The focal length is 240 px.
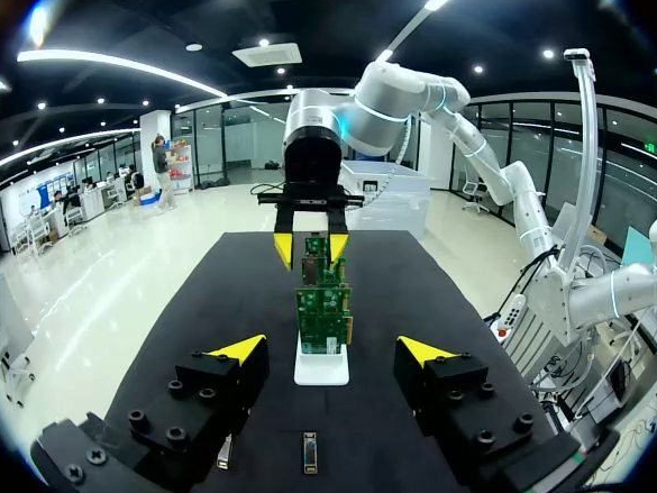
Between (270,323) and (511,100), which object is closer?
(270,323)

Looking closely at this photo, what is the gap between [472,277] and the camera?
2041 millimetres

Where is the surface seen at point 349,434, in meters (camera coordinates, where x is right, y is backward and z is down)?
(0.024, -0.226, 0.234)

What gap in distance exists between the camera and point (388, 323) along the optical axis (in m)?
0.423

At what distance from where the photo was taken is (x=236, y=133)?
5053mm

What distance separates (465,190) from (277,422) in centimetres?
538.3

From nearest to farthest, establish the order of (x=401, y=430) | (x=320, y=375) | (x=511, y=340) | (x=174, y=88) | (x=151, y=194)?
1. (x=401, y=430)
2. (x=320, y=375)
3. (x=511, y=340)
4. (x=174, y=88)
5. (x=151, y=194)

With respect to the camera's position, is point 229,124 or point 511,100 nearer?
point 511,100

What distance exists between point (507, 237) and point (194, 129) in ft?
23.765

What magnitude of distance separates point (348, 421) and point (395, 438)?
67mm

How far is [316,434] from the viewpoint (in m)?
0.228

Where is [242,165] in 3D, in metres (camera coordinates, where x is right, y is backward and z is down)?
(-2.155, -5.362, -2.007)

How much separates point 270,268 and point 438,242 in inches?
107.29

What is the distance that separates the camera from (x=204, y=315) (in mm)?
427

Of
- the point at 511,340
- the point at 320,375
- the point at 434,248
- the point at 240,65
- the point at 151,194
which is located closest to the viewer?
the point at 320,375

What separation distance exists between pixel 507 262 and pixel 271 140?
17.658 ft

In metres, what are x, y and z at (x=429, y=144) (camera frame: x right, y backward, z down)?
(2.296, -4.722, -2.370)

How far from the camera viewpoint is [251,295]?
497 mm

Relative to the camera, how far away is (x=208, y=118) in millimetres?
4838

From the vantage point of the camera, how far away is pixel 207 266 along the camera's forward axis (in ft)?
1.993

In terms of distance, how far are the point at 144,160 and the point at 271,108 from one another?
11.751 feet

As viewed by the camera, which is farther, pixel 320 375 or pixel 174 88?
pixel 174 88

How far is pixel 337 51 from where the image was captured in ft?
9.398
